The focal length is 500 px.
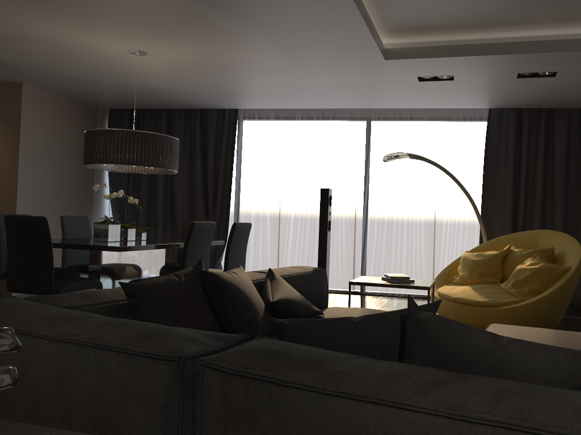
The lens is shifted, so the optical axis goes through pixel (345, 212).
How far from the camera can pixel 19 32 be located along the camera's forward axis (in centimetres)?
421

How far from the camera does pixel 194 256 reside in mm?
3942

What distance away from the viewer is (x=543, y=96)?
221 inches

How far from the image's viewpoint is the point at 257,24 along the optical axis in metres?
3.84

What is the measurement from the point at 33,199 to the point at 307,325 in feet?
19.6

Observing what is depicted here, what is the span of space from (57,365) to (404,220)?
5.78 m

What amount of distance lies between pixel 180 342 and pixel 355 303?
16.4ft

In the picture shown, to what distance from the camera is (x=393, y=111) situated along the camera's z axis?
22.8 ft

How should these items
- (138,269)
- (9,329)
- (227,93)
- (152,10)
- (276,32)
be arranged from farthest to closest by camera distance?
(227,93) → (138,269) → (276,32) → (152,10) → (9,329)

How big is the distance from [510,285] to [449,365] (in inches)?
134

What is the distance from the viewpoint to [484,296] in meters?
4.34

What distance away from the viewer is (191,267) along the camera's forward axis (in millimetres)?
2305

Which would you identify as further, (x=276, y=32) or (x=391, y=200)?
(x=391, y=200)

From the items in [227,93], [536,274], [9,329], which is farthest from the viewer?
[227,93]

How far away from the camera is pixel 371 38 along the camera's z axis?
4.05 metres

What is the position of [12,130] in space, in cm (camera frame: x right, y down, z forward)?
(-391, -97, 587)

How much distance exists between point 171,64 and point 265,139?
94.9 inches

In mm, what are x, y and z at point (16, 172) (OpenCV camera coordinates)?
(-3841, -469, 5833)

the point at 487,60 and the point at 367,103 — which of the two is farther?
the point at 367,103

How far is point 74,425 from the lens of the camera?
48.5 inches

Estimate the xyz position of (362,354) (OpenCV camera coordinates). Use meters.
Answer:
(0.05, 0.38, 1.32)

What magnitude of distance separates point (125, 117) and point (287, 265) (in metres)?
3.24

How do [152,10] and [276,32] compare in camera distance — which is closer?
[152,10]
